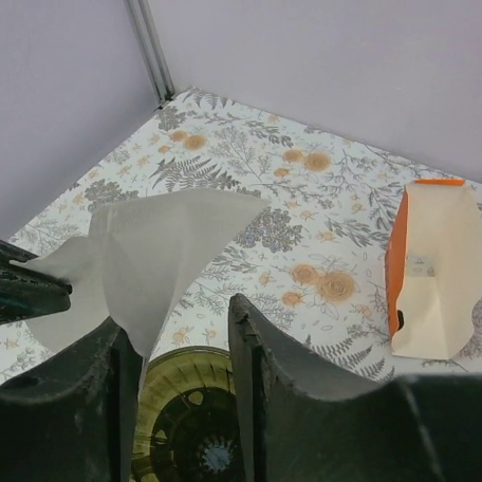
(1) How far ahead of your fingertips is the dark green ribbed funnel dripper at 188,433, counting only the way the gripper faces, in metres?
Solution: 0.010
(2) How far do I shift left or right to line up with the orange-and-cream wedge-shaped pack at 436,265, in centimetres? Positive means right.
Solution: +28.6
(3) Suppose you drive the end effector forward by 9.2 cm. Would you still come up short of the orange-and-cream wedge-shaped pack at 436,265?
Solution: Yes
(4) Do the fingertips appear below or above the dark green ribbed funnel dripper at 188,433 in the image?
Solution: Above
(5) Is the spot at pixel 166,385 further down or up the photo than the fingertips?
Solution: Down
